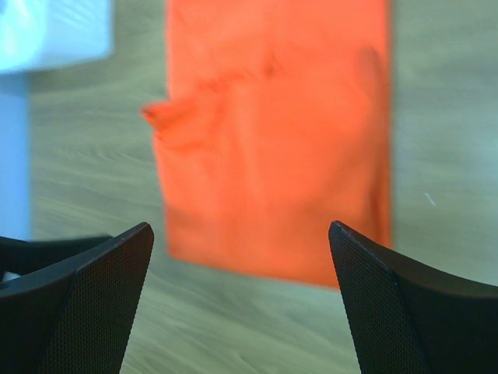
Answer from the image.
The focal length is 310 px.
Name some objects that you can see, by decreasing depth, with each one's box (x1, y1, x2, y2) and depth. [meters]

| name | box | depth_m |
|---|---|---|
| white plastic container | [0, 0, 114, 74] | 0.487 |
| orange cloth | [143, 0, 391, 287] | 0.270 |

